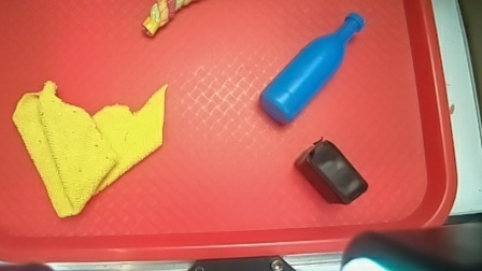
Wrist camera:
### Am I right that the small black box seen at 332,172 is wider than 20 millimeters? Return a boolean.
True

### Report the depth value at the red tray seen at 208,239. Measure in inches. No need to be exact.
11

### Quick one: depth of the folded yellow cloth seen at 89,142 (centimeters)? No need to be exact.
28

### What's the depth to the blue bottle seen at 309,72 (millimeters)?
276

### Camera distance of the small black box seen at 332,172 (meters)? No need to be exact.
0.26

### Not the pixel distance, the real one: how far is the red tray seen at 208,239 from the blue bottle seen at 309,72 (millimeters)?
152

